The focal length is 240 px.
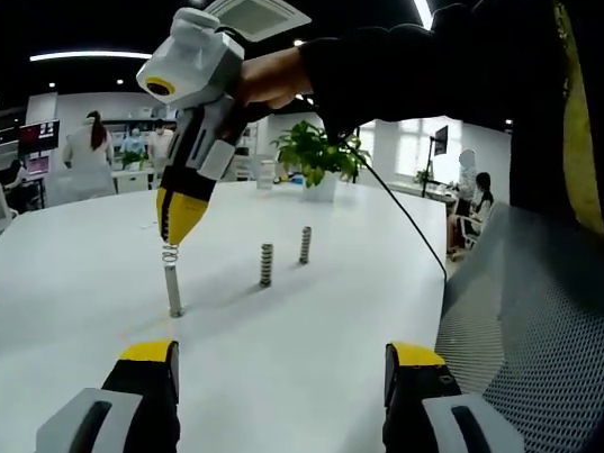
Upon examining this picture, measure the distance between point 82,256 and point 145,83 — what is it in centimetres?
34.2

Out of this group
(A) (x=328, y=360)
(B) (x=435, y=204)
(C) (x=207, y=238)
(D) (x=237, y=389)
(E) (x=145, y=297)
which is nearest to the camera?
(D) (x=237, y=389)

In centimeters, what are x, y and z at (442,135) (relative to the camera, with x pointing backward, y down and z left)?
(-231.4, -108.3, -167.6)

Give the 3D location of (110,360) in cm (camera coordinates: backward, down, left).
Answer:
(-12.9, 11.4, 16.2)

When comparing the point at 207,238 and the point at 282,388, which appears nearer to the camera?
the point at 282,388

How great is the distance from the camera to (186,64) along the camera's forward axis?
129 mm

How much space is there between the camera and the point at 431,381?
6.7cm

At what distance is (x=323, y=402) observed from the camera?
0.140m

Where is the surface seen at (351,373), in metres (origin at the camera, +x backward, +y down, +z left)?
(-0.170, 0.123, -0.044)

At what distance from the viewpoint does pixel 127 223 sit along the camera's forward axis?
48.2 cm

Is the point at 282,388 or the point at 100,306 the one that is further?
the point at 100,306

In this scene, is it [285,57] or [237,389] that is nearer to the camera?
[237,389]

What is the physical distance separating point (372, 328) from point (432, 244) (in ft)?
1.377

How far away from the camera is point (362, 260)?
0.415 meters

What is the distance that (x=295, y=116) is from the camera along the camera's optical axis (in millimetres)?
6272

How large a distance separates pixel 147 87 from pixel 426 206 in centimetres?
144.6

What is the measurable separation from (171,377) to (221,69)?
0.661 ft

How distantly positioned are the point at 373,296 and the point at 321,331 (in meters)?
0.107

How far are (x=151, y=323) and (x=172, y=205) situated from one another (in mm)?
126

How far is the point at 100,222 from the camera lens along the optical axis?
18.51 inches

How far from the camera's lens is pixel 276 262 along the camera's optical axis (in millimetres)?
375

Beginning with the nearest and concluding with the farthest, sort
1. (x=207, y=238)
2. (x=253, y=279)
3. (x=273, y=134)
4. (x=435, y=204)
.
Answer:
(x=253, y=279), (x=207, y=238), (x=435, y=204), (x=273, y=134)

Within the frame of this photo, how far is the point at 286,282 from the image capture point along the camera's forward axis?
314mm
